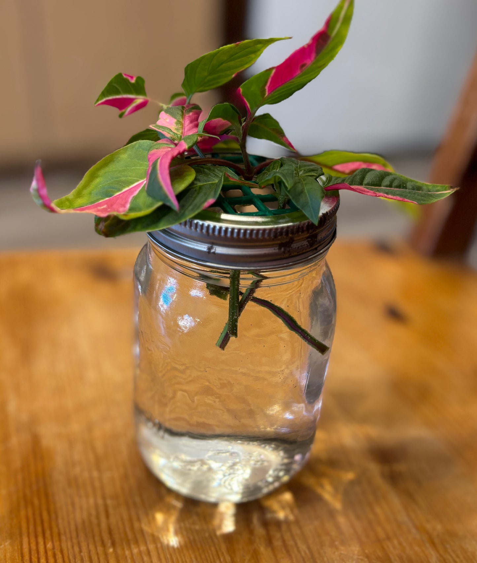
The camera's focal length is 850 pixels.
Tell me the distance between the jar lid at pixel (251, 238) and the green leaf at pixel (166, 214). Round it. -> 0.03m
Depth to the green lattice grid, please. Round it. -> 0.33m
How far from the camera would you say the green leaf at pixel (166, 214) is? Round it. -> 0.30m
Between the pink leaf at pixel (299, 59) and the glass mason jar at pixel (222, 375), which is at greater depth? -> The glass mason jar
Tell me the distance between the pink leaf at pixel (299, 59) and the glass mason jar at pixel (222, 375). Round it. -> 0.13m
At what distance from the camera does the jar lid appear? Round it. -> 0.30m
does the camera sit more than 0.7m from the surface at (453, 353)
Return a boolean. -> False
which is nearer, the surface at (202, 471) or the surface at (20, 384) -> The surface at (202, 471)
